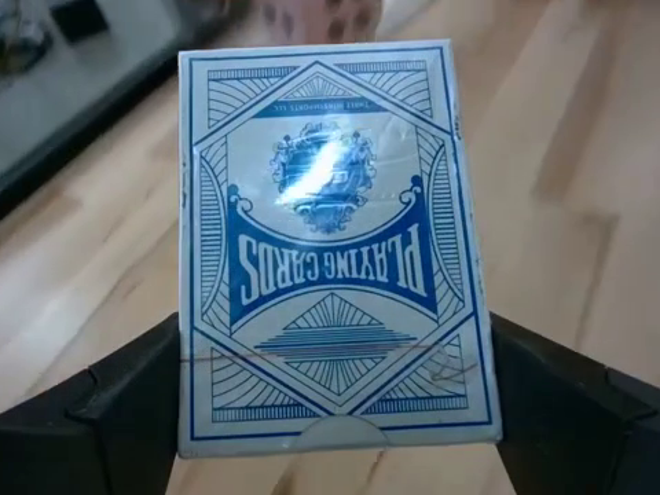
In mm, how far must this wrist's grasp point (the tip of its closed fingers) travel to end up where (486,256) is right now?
150

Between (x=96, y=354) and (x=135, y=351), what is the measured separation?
17.4 centimetres

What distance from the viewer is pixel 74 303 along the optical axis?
24.9 centimetres

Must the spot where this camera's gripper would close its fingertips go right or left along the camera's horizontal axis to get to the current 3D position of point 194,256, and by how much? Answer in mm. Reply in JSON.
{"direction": "left", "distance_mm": 30}

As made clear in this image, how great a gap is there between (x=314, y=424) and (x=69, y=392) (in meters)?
0.045

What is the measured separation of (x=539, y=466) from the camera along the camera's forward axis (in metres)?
0.080

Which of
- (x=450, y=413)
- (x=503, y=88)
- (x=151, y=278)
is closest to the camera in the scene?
(x=450, y=413)

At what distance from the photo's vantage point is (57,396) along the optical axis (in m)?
0.062

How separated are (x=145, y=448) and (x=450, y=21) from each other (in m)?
0.412

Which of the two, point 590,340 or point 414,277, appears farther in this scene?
point 590,340

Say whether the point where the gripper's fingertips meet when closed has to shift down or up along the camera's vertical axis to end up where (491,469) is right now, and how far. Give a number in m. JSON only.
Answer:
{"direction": "down", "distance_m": 0.065}

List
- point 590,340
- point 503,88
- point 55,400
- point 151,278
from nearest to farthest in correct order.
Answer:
1. point 55,400
2. point 590,340
3. point 151,278
4. point 503,88

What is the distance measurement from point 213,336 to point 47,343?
19.9cm

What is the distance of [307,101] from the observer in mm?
102

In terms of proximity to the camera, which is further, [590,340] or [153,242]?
[153,242]

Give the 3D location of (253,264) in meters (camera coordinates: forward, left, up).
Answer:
(0.093, 0.016, -0.004)

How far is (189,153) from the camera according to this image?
0.098 meters

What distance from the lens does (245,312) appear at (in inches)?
3.58

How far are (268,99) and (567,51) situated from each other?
324mm

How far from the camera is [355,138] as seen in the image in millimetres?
101

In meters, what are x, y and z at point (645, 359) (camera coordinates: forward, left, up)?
(0.195, -0.131, -0.047)

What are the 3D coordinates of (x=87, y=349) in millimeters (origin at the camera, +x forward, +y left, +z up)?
(228, 130, -55)

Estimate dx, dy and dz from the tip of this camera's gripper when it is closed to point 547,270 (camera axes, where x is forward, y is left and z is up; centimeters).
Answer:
(11.8, -10.6, 0.9)

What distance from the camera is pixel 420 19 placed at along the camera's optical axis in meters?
0.399

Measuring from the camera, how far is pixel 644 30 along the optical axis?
0.345m

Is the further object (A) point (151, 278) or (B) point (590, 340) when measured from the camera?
(A) point (151, 278)

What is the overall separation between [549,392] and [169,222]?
251 millimetres
